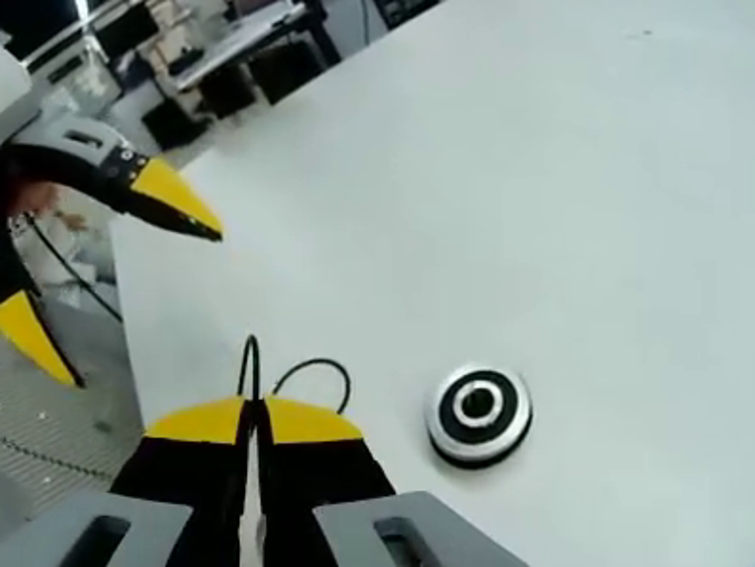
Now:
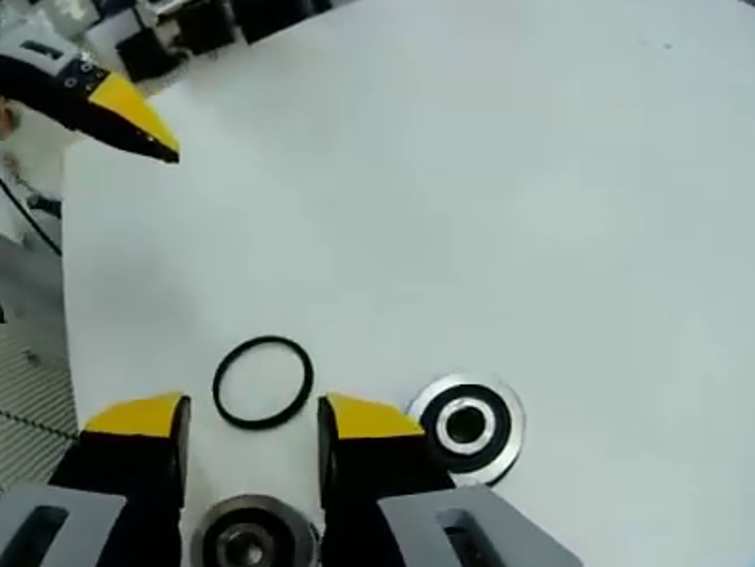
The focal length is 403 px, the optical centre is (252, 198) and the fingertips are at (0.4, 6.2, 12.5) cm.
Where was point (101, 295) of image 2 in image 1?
[163, 352]
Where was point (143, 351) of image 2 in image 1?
[206, 387]
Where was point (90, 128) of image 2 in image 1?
[137, 212]
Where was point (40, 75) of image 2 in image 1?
[86, 165]
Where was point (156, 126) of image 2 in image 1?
[197, 207]
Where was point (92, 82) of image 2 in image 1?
[134, 170]
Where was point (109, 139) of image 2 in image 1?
[156, 222]
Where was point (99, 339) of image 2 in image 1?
[167, 391]
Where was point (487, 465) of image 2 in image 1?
[499, 435]
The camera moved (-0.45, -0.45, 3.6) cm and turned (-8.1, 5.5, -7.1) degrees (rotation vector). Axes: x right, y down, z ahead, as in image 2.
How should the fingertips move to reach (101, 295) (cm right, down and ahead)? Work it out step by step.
In image 1: (163, 352)
Lens distortion: too large to triangulate
Depth by eye: about 24.2 cm
Right of the camera: about -9.7 cm
Down from the camera: about 6.3 cm
From the fingertips = (right, down, depth) - fingertips = (-9.7, 6.3, 24.2) - (0.4, 6.2, 12.5) = (-10.1, 0.1, 11.7) cm
Between the fingers? no
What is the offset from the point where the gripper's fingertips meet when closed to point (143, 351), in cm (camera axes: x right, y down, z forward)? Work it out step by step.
In image 1: (206, 387)
Lens distortion: too large to triangulate
Depth by eye: about 19.5 cm
Right of the camera: about -5.7 cm
Down from the camera: about 8.0 cm
From the fingertips = (right, down, depth) - fingertips = (-5.7, 8.0, 19.5) - (0.4, 6.2, 12.5) = (-6.1, 1.8, 7.0) cm
Between the fingers? no
